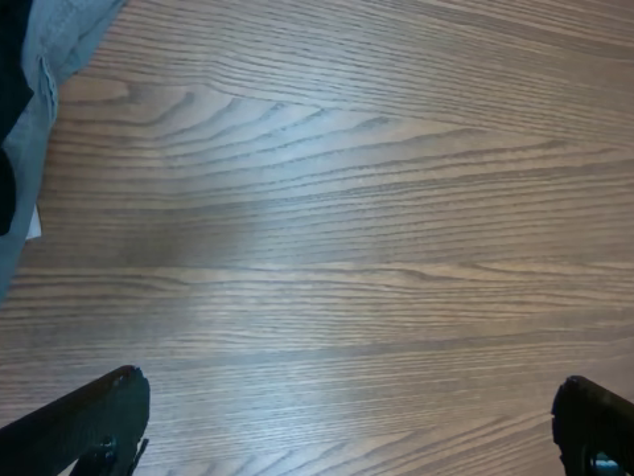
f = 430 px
Input: From the fingertips, how far forward (along the gripper axis) is the grey garment @ [69, 21]?
Output: approximately 0.169 meters
Input: What planar nudge makes the fingers point straight at the grey garment @ [69, 21]?
Output: left by 0.143 meters, up by 0.076 meters
